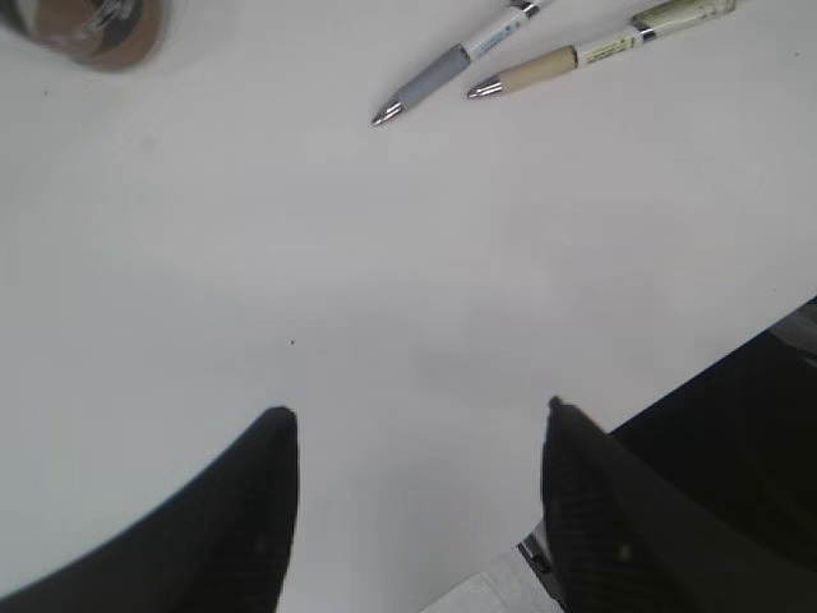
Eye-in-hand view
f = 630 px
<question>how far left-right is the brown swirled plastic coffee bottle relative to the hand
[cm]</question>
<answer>Left 12.7 cm.</answer>
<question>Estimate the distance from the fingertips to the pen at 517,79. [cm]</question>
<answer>23.9 cm.</answer>
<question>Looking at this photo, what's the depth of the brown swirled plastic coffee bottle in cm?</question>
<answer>26.2 cm.</answer>
